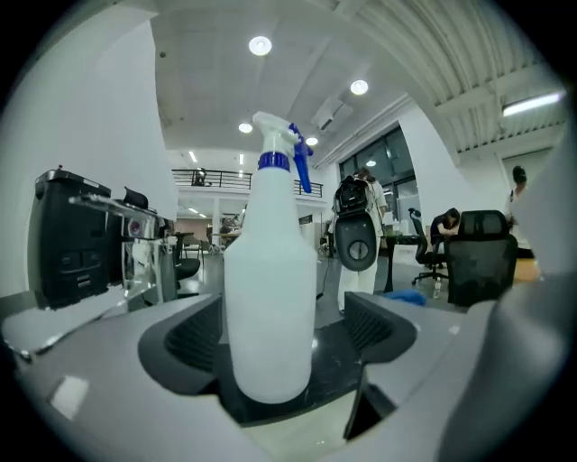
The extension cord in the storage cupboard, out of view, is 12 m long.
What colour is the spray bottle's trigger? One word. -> Blue
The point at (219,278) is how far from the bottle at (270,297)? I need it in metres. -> 2.53 m.
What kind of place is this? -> A large indoor workspace
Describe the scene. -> A white spray bottle stands upright between the dark jaws of a gripper, seen through a wide fisheye lens. Behind it is a bright, high-ceilinged room with white walls, office chairs and a few people. Some black equipment is on the left.
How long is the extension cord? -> 12 m
